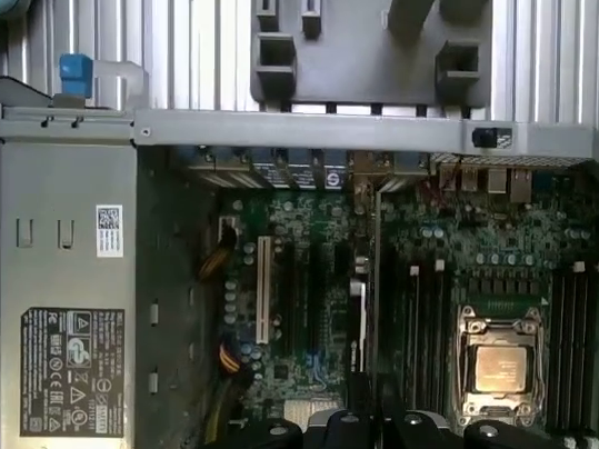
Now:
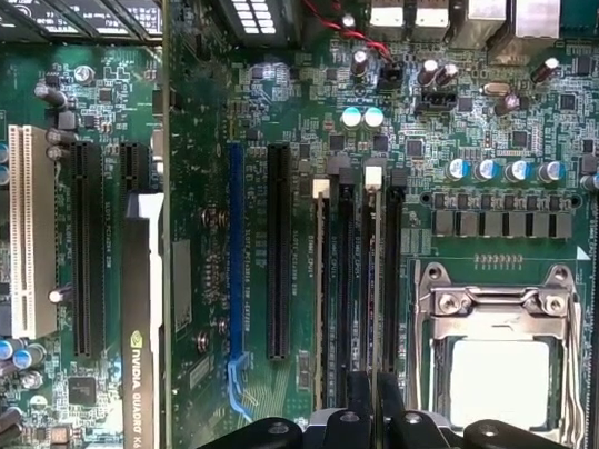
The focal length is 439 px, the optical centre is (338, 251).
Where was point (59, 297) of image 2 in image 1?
[278, 323]
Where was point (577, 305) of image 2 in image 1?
[541, 328]
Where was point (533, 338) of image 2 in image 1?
[518, 345]
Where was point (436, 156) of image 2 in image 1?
[469, 250]
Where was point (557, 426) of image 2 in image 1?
[530, 391]
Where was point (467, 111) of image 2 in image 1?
[485, 227]
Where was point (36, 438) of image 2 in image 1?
[256, 396]
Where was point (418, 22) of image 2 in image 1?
[462, 188]
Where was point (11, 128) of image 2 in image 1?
[259, 238]
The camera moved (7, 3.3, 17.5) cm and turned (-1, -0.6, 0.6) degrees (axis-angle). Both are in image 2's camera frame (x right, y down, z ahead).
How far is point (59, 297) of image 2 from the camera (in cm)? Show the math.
Same point in image 1: (278, 323)
Lens distortion: small
With the camera's turn undone = (278, 323) rotated by (1, 0.6, -0.6) degrees = (284, 316)
Shift in x = 284 - 59 = 225 px
Pixels from centre = 284 - 338 = -54 px
Depth = (focal length * move right - pixels from centre * move ahead) / shift = (439 * 7 - (-54) * 17.5) / 225 = (3073 - (-945)) / 225 = 4018 / 225 = 17.9 cm
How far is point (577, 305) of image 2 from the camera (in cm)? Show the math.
Same point in image 1: (541, 328)
Lens distortion: small
With the camera's turn undone = (541, 328) rotated by (1, 0.6, -0.6) degrees = (547, 318)
Shift in x = 547 - 577 = -30 px
Pixels from centre = 547 - 338 = 209 px
Depth = (focal length * move right - pixels from centre * move ahead) / shift = (439 * 7 - 209 * 17.5) / (-30) = (3073 - 3657.5) / (-30) = -584.5 / (-30) = 19.5 cm
